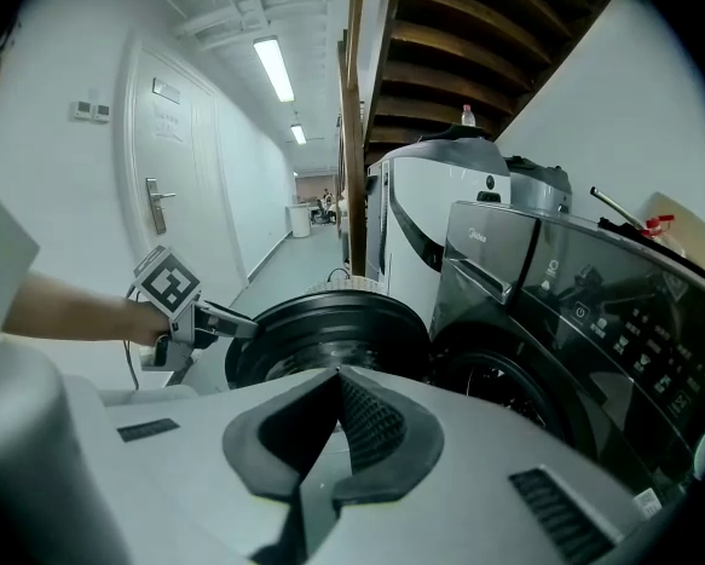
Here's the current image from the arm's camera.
the point at (350, 183) observed depth - 1.44 metres
measured distance the point at (293, 168) to the point at (350, 183) - 3.36 metres
farther-by the point at (315, 263) vs the point at (435, 317) - 1.94 metres
distance the point at (435, 317) to the point at (315, 263) - 2.09 metres
nearest pick (the point at (184, 180), the point at (227, 165)) - the point at (184, 180)
deeper of the point at (293, 168) and the point at (483, 212) - the point at (293, 168)
Distance (the point at (184, 180), the point at (483, 212)) - 1.65 metres
